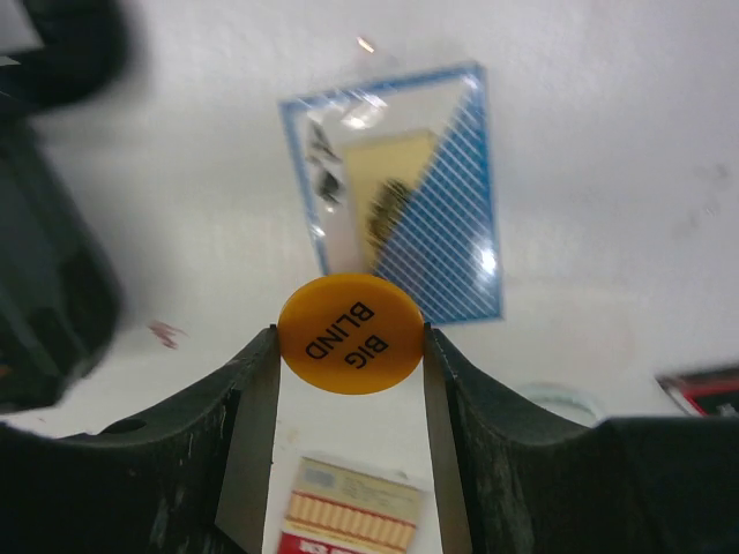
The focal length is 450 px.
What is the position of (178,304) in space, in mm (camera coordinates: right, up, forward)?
(-89, -11, 208)

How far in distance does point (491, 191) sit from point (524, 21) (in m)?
0.057

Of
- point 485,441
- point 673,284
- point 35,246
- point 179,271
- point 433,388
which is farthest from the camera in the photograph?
point 179,271

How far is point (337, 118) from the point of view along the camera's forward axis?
16.8 cm

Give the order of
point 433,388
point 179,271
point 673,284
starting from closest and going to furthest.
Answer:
point 433,388 < point 673,284 < point 179,271

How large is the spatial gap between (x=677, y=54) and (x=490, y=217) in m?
0.080

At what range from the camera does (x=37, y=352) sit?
15.8 centimetres

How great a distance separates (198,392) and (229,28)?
0.131 m

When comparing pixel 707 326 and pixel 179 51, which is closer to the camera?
pixel 179 51

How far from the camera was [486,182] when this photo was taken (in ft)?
0.558

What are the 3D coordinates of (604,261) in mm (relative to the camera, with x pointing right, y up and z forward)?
(92, 7, 179)

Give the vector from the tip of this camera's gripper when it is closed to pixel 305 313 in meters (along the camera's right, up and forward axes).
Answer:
(-0.015, 0.009, -0.006)

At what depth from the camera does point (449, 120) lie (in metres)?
0.164

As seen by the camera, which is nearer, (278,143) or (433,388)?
(433,388)

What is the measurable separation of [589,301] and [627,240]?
0.029 metres

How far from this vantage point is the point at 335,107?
16.6 centimetres

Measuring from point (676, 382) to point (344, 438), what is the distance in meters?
0.155

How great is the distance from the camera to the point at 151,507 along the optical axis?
0.057 metres

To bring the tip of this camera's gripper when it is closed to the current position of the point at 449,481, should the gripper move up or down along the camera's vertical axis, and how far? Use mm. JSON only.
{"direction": "down", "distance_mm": 23}

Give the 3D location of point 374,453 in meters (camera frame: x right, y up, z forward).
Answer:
(0.001, -0.089, 0.232)

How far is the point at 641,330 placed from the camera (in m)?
0.190

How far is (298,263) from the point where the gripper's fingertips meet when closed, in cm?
5.8

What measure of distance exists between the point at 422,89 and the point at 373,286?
0.246ft

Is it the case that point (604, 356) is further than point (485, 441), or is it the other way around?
point (604, 356)

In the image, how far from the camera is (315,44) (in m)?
0.159

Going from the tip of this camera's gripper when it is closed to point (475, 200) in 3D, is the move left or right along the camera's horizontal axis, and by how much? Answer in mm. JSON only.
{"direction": "right", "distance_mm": 45}

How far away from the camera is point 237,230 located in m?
0.190
